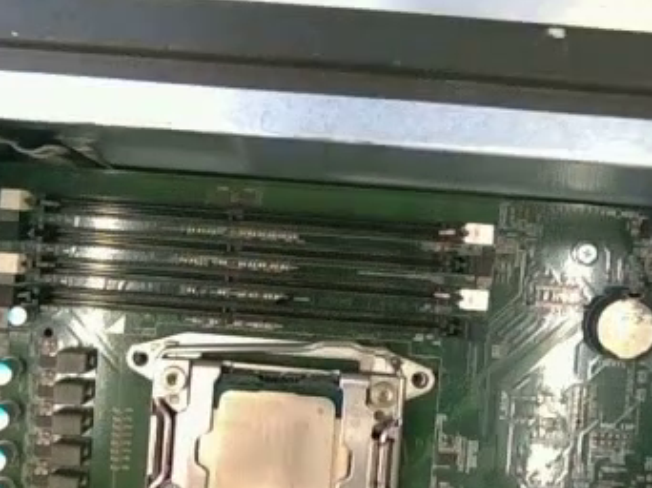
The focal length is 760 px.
Looking at this photo, what's the depth of the silvery cpu cover at x=172, y=435? Answer: 0.246 metres
What's the z-distance of the surface at x=437, y=244 from the camera? Answer: 0.253 metres
What's the distance between the silvery cpu cover at x=172, y=435 and the surface at x=288, y=58? Answer: 0.173 metres
Which one's further back, the surface at x=288, y=58 or the surface at x=52, y=307? Answer: the surface at x=52, y=307
Measure how far the surface at x=212, y=212 and the surface at x=180, y=460 are from each other. Answer: 0.082 metres
Camera-to-surface at x=132, y=25 range? Answer: 0.104 metres
From the camera, how far is the surface at x=212, y=212? Answer: 0.251 metres
